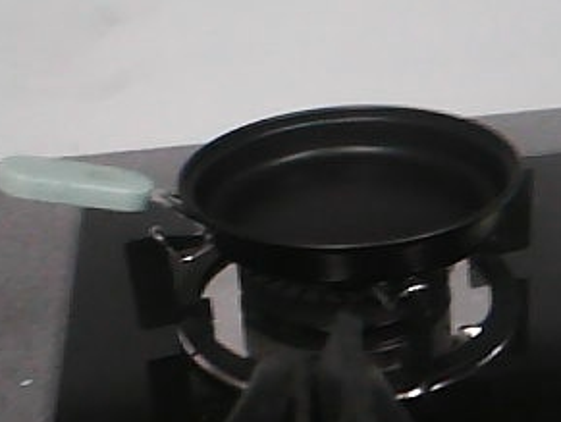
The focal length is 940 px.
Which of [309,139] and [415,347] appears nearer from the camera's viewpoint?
[415,347]

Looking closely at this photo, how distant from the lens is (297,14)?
70.3 cm

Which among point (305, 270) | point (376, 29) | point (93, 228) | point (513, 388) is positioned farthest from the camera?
point (376, 29)

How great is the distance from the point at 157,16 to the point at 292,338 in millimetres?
326

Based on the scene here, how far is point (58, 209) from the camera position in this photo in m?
0.643

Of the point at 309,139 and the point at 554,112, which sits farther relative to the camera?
the point at 554,112

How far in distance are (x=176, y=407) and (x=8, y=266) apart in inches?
7.47

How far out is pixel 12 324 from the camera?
51.7 cm

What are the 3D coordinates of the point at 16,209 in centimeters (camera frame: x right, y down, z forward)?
(-17.7, -0.1, 64.7)

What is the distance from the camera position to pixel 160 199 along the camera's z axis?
0.425 meters

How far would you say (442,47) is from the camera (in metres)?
0.729

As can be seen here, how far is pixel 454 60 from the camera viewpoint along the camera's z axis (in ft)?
2.415

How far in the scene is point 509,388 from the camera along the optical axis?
0.428m

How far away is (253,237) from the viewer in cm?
39.6

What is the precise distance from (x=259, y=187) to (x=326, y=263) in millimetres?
124

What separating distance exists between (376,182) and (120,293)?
15.7 cm

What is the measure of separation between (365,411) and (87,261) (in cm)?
49.4

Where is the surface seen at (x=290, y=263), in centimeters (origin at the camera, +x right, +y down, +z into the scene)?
(0.4, 2.2, 39.5)

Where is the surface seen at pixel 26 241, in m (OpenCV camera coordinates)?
(-0.160, 0.019, 0.606)

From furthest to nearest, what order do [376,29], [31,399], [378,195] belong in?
1. [376,29]
2. [378,195]
3. [31,399]

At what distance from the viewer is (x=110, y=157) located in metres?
0.726

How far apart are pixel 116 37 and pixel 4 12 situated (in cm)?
7.7
